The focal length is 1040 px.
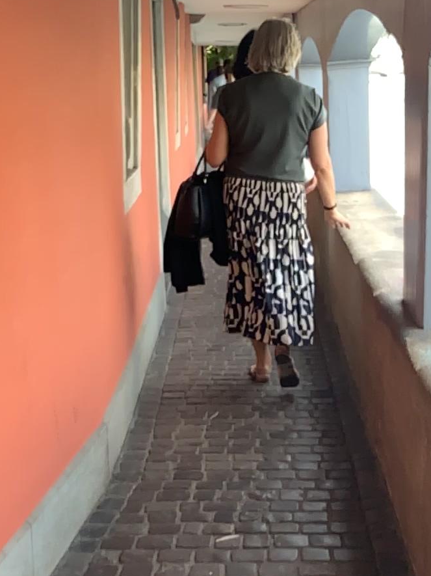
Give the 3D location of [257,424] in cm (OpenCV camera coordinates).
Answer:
(17, 56, 423)

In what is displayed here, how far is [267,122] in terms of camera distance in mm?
4555

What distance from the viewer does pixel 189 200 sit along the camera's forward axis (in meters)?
4.85

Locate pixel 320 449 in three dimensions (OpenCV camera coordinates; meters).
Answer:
(0.40, 0.61, 3.94)

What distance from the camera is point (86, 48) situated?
11.3 ft

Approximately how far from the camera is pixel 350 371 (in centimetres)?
459

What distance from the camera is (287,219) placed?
182 inches

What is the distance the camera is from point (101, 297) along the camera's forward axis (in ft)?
12.3

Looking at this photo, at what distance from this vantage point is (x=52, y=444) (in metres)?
3.16

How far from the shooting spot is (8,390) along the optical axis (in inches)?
109

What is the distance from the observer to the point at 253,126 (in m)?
4.58
